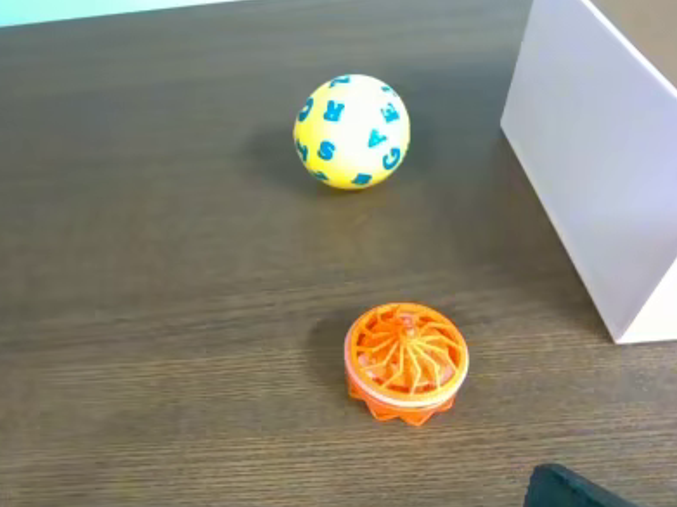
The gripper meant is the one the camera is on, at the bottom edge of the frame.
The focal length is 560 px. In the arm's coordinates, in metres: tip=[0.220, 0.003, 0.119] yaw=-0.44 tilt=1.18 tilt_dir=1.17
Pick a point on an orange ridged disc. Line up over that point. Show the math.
Orange ridged disc: at (404, 357)
Going straight down, the gripper lands: below the picture
Error right in the picture ≈ 0.050 m
Error up in the picture ≈ 0.100 m
Picture right, in the arm's axes = (cos(yaw), sin(yaw)) = (cos(-0.44), sin(-0.44)) = (0.905, -0.426)
Picture up, in the arm's axes = (-sin(yaw), cos(yaw)) = (0.426, 0.905)
Move = error right · picture right + error up · picture up = 0.050 · (0.905, -0.426) + 0.100 · (0.426, 0.905) = (0.088, 0.069) m
Target = tip + move = (0.220, 0.003) + (0.088, 0.069) = (0.308, 0.072) m
Length of the move = √(0.088² + 0.069²) = 0.112 m
Lined up before moving (within 0.02 m)? 0.112 ≥ 0.02, so no
